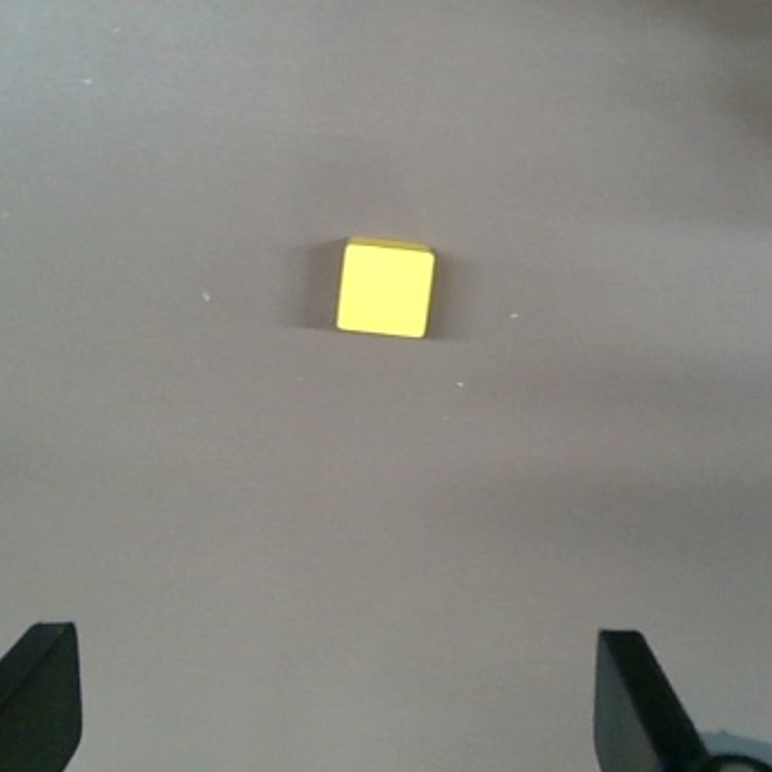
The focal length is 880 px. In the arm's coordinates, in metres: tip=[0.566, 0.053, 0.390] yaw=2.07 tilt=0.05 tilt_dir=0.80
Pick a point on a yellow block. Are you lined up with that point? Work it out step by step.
Yellow block: at (386, 288)
Where the gripper would land: (369, 334)
Error right in the image ≈ 0.010 m
Error up in the image ≈ 0.026 m
Image right, in the arm's axes = (cos(yaw), sin(yaw)) = (cos(2.07), sin(2.07)) = (-0.479, 0.878)
Image up, in the arm's axes = (-sin(yaw), cos(yaw)) = (-0.878, -0.479)
Move = error right × image right + error up × image up = 0.010 × (-0.479, 0.878) + 0.026 × (-0.878, -0.479) = (-0.028, -0.004) m
Goal = tip + move = (0.566, 0.053) + (-0.028, -0.004) = (0.538, 0.049) m
Length of the move = √((-0.028)² + (-0.004)²) = 0.028 m
Lined up (within 0.02 m)? 0.028 ≥ 0.02, so no
